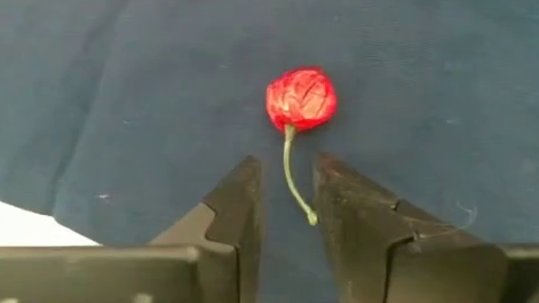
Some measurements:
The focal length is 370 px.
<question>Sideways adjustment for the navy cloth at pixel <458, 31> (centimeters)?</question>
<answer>5.8 cm right</answer>
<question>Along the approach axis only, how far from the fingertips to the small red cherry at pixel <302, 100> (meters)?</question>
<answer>0.010 m</answer>
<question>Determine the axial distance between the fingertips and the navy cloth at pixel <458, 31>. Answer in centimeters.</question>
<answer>2.8 cm</answer>
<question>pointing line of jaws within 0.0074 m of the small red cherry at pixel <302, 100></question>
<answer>No</answer>
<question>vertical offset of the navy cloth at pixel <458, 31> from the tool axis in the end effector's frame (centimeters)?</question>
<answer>3.5 cm up</answer>
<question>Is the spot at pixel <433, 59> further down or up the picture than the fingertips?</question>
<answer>Up</answer>
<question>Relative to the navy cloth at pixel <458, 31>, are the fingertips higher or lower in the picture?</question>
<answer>Lower</answer>
